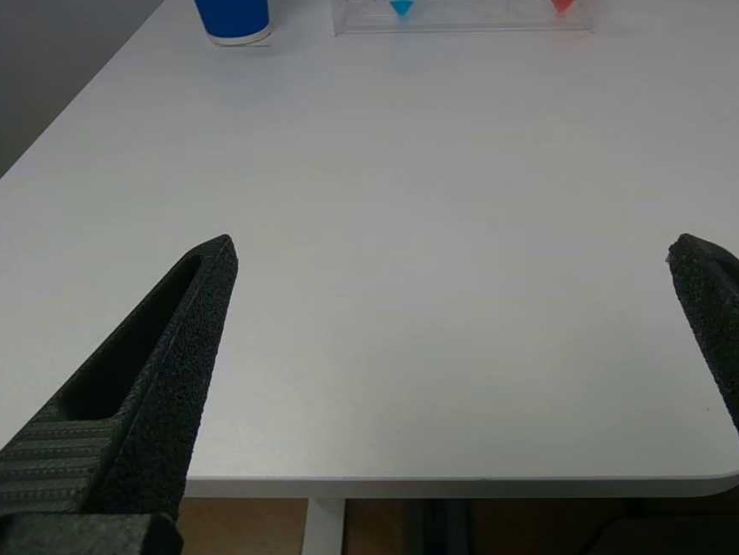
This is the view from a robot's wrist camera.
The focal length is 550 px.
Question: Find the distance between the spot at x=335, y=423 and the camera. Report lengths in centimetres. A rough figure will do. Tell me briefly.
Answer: The distance from the camera to the spot at x=335, y=423 is 26cm.

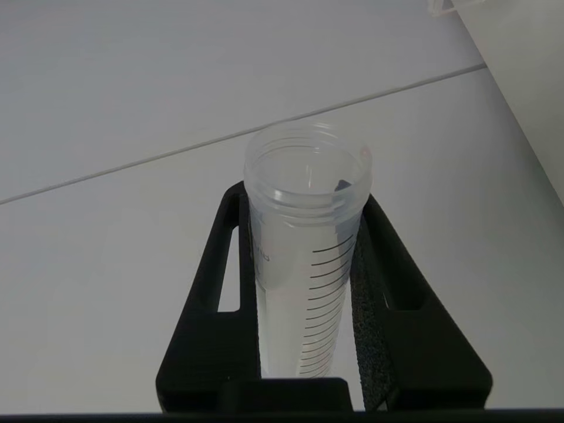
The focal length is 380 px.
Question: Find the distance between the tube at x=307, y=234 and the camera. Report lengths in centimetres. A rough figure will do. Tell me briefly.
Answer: The distance from the camera to the tube at x=307, y=234 is 10cm.

